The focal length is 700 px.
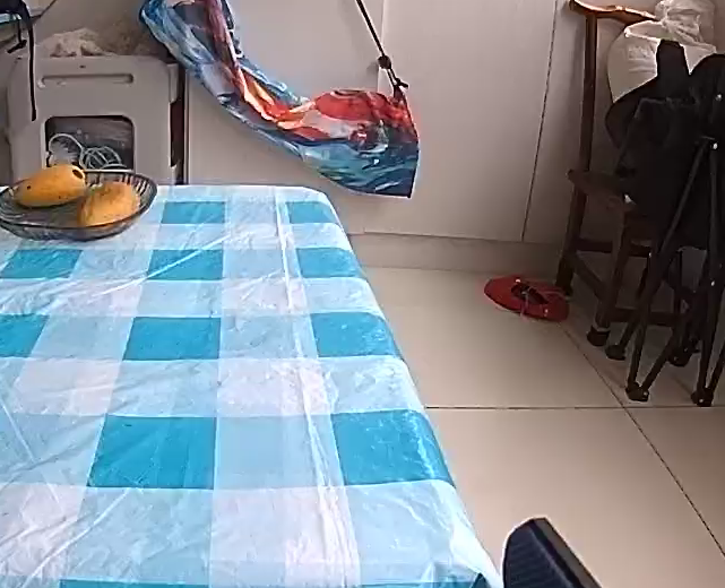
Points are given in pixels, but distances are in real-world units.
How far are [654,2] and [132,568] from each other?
1653mm

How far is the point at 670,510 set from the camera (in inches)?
38.99

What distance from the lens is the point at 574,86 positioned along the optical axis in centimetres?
151.1

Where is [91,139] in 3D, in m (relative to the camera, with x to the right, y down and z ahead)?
(-0.568, -0.339, 1.383)

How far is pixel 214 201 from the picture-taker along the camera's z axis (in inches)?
24.51

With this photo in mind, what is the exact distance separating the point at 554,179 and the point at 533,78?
0.799 feet

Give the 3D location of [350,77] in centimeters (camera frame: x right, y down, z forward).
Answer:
(-1.4, -45.2, 141.2)

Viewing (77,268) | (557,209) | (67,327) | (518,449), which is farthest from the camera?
(557,209)

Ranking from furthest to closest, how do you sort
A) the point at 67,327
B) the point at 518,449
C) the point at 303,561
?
the point at 518,449
the point at 67,327
the point at 303,561

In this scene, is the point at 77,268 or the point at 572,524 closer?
the point at 77,268

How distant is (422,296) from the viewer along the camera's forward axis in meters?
1.536

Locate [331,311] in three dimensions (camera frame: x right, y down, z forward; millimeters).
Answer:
(-20, 11, 448)

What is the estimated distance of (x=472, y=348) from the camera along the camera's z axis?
1367 mm

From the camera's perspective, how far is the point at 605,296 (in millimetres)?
1404

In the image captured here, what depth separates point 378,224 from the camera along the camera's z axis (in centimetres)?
157.4

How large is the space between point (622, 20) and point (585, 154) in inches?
12.85

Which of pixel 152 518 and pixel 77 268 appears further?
pixel 77 268

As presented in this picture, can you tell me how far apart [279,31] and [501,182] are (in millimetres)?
602

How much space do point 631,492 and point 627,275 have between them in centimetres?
58.2

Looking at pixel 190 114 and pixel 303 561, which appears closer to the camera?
pixel 303 561

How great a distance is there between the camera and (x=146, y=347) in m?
0.388

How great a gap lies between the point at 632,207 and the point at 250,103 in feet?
2.563

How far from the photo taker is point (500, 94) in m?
1.493
